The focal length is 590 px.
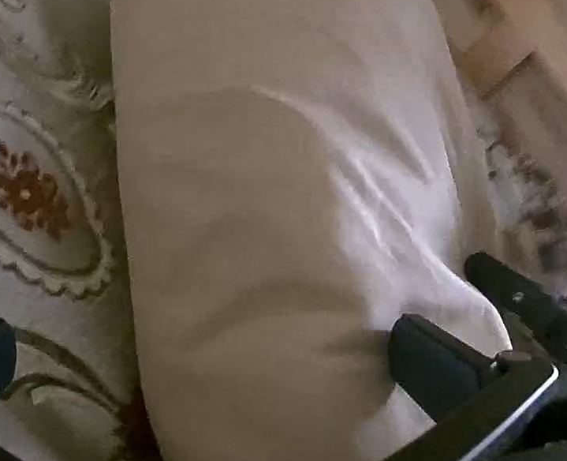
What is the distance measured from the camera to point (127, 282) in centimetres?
20.2

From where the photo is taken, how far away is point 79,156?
0.219m

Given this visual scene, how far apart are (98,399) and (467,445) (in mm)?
127

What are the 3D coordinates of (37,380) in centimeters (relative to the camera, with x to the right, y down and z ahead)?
(-7.0, 4.5, 15.6)

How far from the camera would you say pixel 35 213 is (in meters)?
0.187

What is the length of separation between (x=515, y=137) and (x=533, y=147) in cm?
2.2

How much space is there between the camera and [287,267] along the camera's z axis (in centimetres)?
14.3

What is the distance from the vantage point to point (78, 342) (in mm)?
174

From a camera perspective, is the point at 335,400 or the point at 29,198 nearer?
the point at 335,400

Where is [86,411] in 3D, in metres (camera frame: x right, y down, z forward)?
(-0.058, 0.056, 0.163)

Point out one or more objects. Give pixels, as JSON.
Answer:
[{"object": "cream-coloured cloth garment", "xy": [277, 172]}]

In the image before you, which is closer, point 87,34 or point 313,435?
point 313,435

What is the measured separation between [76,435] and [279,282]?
3.03 inches

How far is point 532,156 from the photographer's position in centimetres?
57.1

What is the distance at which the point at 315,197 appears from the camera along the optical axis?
0.487 feet

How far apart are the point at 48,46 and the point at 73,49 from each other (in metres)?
0.015

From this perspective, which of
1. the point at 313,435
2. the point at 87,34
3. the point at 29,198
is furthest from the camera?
the point at 87,34

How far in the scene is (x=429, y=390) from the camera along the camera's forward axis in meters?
0.125
